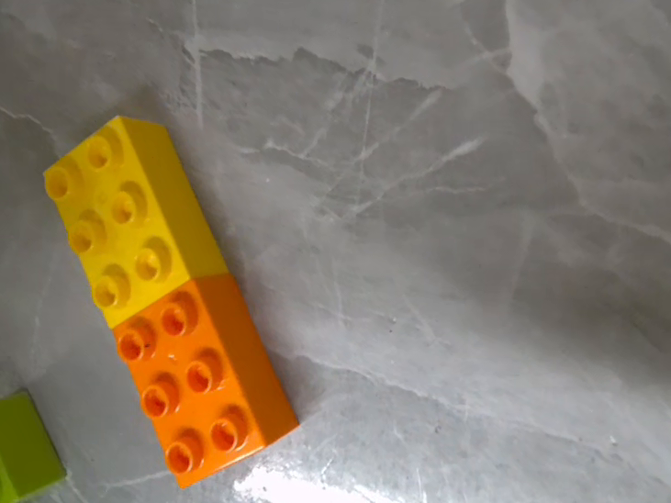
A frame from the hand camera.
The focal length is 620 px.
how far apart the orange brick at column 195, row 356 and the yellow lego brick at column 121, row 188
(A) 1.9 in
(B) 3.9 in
A
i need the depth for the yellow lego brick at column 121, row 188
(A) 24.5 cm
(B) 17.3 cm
B
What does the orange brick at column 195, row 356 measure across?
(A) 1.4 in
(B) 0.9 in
A
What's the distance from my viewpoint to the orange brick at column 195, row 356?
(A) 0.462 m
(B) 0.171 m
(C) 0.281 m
B
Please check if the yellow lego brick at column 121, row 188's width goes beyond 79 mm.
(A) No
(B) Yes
A
